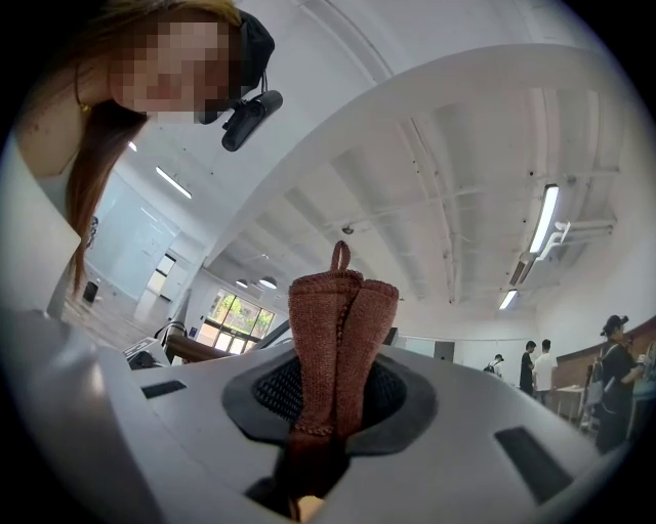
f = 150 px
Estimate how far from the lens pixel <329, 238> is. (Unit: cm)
Roughly 421.9 centimetres.
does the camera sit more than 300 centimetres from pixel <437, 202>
No
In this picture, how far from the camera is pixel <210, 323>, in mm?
6689 millimetres.
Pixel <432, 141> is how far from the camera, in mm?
Its depth is about 1432 millimetres.
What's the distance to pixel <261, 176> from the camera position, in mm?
Somewhere near 2990 millimetres.
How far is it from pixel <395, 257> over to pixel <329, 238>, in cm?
Looks like 181.0 centimetres.
